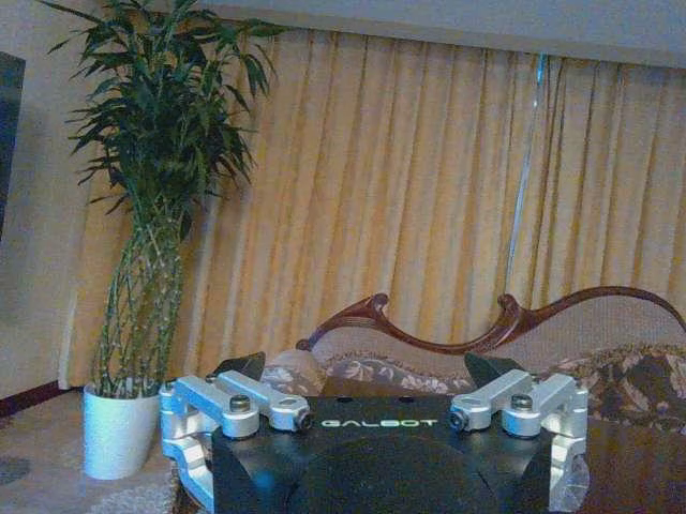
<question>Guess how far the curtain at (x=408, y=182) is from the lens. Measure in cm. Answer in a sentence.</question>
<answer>From the viewpoint of this photo, the curtain at (x=408, y=182) is 241cm away.</answer>
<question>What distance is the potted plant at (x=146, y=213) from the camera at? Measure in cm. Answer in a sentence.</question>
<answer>The camera is separated from the potted plant at (x=146, y=213) by 178cm.</answer>
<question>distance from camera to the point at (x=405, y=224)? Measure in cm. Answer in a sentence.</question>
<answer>The camera sees the point at (x=405, y=224) at a depth of 241cm.</answer>
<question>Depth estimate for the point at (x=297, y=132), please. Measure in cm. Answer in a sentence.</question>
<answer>Seen from the camera, the point at (x=297, y=132) lies at a depth of 246cm.</answer>
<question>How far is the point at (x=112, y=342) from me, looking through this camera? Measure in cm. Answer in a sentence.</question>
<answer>Along the camera's viewing axis, the point at (x=112, y=342) is 180cm out.</answer>
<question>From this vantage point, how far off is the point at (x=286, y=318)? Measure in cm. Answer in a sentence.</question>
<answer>The point at (x=286, y=318) sits 245cm from the camera.</answer>
